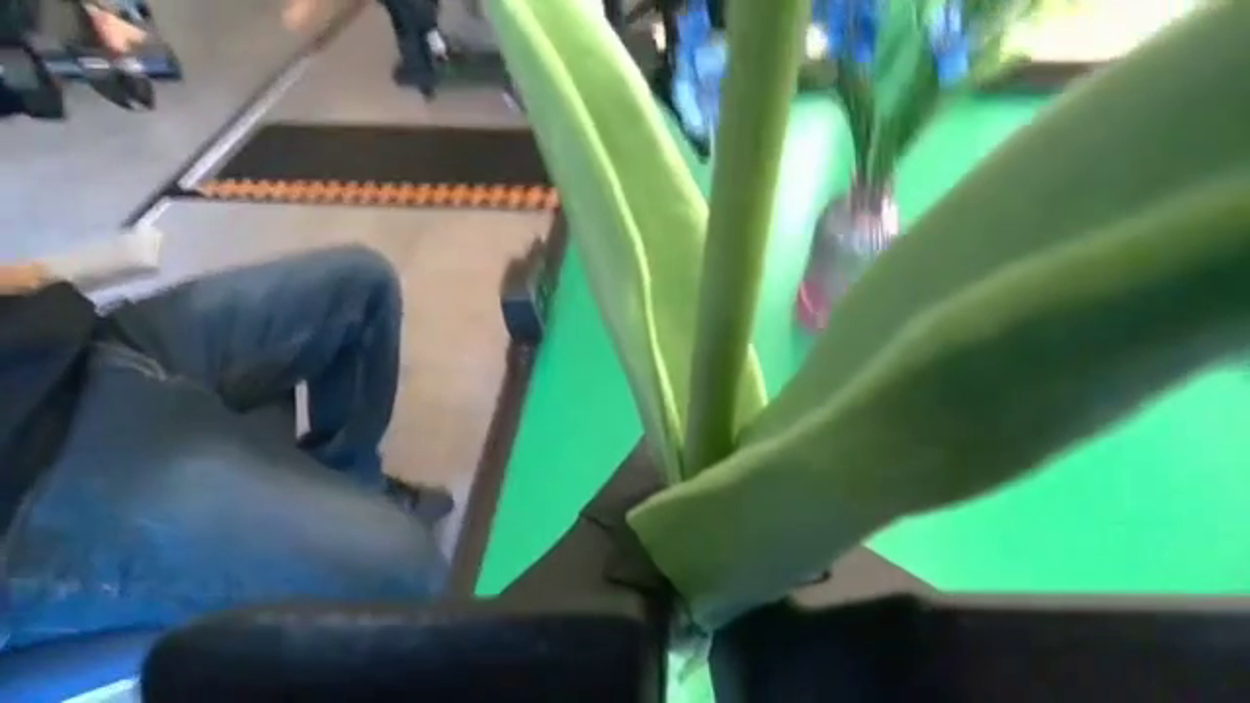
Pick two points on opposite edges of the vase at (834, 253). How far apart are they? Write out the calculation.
Physical span ~ 11.2 cm
Edge pixels: (797, 301), (889, 186)
Span in the image = sqrt((889 - 797)**2 + (301 - 186)**2) = 147 px
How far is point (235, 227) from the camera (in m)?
2.045
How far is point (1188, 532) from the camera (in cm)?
37.9
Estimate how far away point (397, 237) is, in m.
1.983
